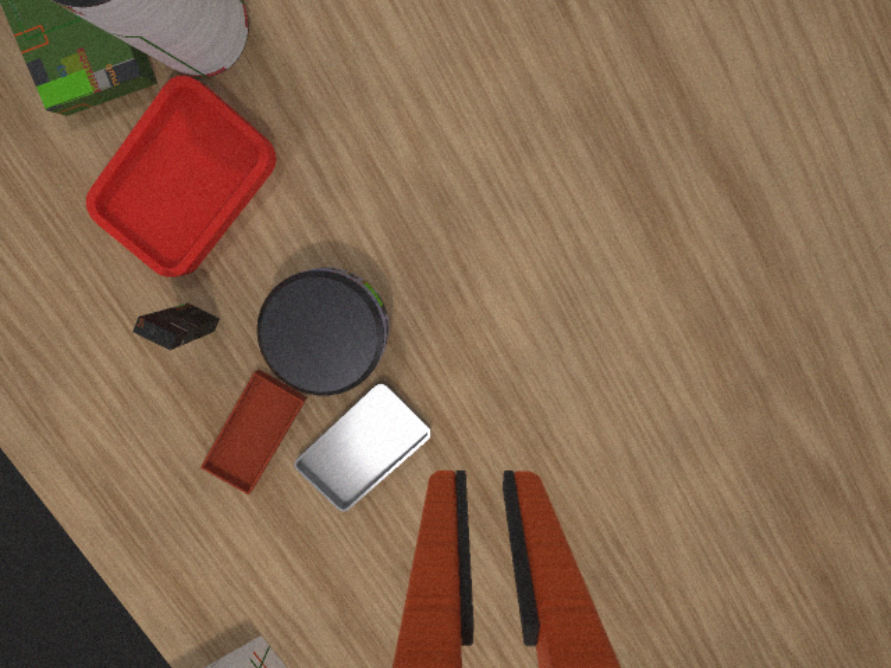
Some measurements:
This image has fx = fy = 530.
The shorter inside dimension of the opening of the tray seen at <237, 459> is 0.038m.
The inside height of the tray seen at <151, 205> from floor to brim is 0.009m.
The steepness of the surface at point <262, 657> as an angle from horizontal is 90°.
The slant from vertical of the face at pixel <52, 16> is 90°.
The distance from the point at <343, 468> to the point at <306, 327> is 0.120m.
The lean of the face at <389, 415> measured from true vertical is 90°.
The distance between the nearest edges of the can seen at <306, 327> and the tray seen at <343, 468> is 0.010m.
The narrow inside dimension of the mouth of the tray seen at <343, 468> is 0.051m.
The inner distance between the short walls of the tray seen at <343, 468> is 0.091m.
